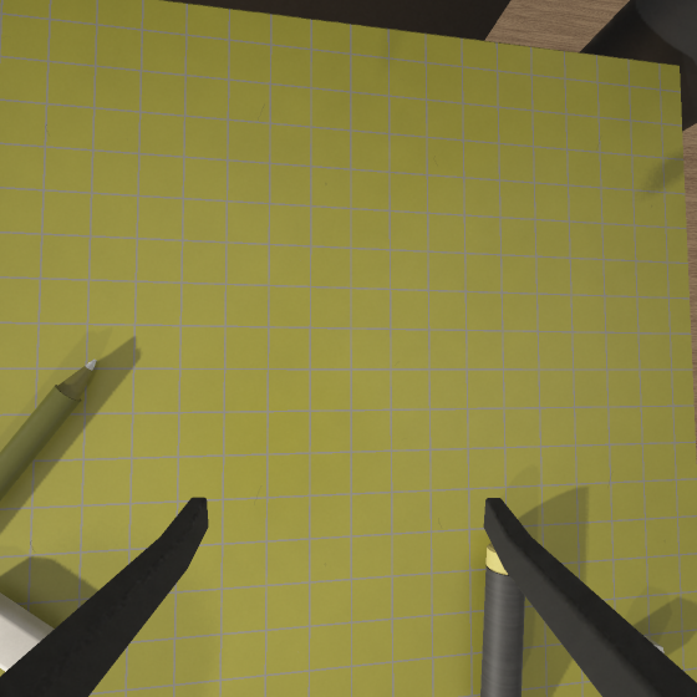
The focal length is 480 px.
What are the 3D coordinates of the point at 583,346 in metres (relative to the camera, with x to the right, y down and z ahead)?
(0.114, -0.001, 0.236)

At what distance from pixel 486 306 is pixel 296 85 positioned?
0.133 metres

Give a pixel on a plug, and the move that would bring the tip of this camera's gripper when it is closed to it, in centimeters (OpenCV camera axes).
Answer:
[18,631], offset (-12.2, 6.1, 4.9)

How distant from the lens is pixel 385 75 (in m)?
0.226

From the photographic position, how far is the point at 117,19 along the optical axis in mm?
207

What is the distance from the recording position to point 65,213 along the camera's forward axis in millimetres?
199

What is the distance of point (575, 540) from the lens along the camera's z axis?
22.9 centimetres

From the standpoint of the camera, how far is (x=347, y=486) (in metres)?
0.212

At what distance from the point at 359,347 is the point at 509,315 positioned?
0.075 meters

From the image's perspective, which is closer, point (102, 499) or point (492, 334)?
point (102, 499)

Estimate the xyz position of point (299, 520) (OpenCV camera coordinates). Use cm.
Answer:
(-2.1, 7.4, 20.8)

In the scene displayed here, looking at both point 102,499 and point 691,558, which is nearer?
point 102,499

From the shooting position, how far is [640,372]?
0.789 ft

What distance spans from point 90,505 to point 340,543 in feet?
0.340

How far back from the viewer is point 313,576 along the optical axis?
0.207 metres

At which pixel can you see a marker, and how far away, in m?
(502,631), 0.204 m

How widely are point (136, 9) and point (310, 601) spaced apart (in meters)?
0.265

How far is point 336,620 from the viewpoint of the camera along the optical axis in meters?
0.208
